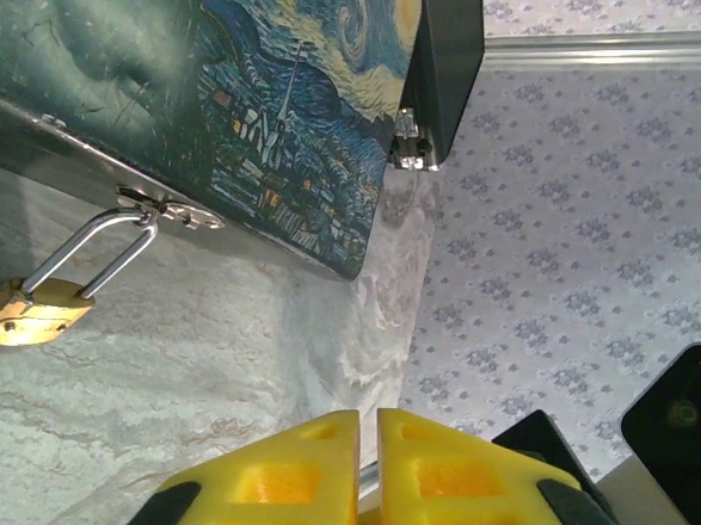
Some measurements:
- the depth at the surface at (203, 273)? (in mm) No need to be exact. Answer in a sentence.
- The camera sees the surface at (203, 273) at a depth of 278 mm.
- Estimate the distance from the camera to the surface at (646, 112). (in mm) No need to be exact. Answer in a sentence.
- Along the camera's viewing axis, the surface at (646, 112) is 740 mm out.
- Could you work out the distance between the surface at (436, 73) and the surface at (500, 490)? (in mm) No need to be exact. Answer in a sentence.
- Measured point to point, the surface at (436, 73) and the surface at (500, 490) are 389 mm apart.
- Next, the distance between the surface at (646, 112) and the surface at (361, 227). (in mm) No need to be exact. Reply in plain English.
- Straight-line distance, the surface at (646, 112) to the surface at (361, 227): 711 mm.
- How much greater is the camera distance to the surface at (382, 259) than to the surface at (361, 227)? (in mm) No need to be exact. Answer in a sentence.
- The additional distance from the camera to the surface at (382, 259), beyond the surface at (361, 227), is 315 mm.
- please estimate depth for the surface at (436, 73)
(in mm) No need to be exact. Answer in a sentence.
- The surface at (436, 73) appears at a camera distance of 395 mm.
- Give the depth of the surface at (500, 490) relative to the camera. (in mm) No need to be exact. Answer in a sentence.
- Measured from the camera, the surface at (500, 490) is 61 mm away.
